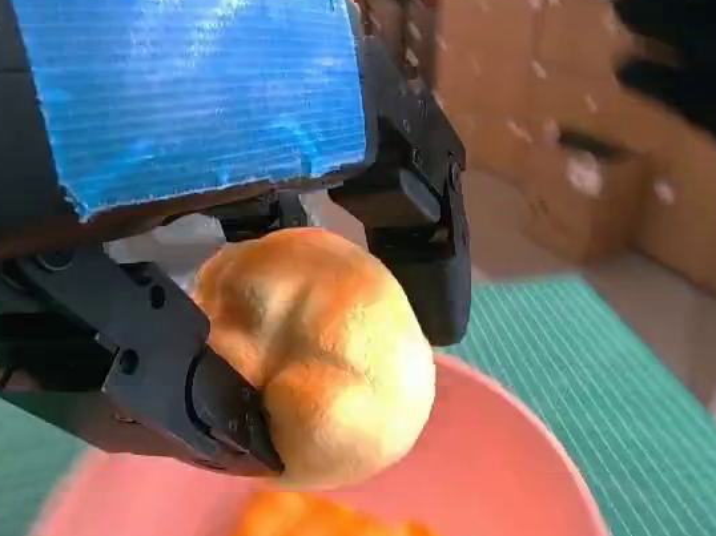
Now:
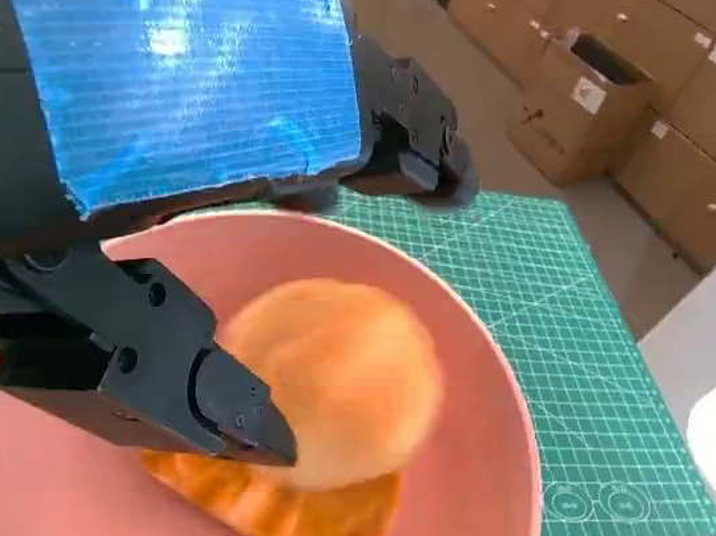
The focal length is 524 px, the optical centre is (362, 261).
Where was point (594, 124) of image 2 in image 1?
[598, 203]
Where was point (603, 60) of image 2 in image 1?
[593, 145]
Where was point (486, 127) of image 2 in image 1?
[498, 230]
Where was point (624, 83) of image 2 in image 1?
[618, 162]
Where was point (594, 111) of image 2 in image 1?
[594, 192]
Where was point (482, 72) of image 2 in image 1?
[480, 183]
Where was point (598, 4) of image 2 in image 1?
[567, 101]
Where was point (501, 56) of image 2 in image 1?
[493, 165]
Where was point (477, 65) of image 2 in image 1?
[474, 178]
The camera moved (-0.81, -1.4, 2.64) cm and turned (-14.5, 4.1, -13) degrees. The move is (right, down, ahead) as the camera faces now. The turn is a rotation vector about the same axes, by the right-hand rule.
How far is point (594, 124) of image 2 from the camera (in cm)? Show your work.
In image 1: (598, 203)
Lens distortion: small
Without the rotation = (598, 203) rotated by (14.5, -4.1, 13) degrees = (587, 120)
Parallax in x = 587 - 594 = -7 px, too small to triangulate
Depth ≈ 160.4 cm
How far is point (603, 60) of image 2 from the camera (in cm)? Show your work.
In image 1: (593, 145)
Lens distortion: small
Without the rotation = (593, 145) rotated by (14.5, -4.1, 13) degrees = (602, 58)
Parallax in y = 58 - 60 = -2 px, too small to triangulate
Depth ≈ 164.5 cm
